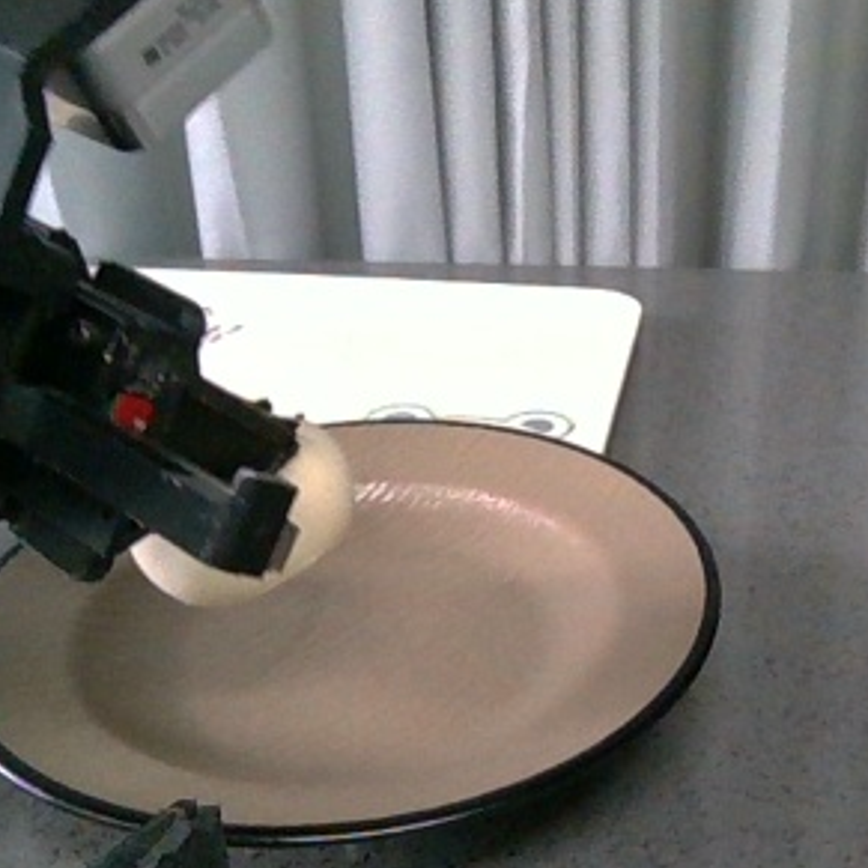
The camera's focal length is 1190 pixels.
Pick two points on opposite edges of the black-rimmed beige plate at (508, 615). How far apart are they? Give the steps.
Actual size ≈ 20.6 cm
Edge pixels: (11, 775), (681, 514)
Apparent size = √((681 - 11)² + (775 - 514)²) = 719 px
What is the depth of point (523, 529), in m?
0.42
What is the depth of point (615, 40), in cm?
70.9
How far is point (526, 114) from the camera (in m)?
0.73
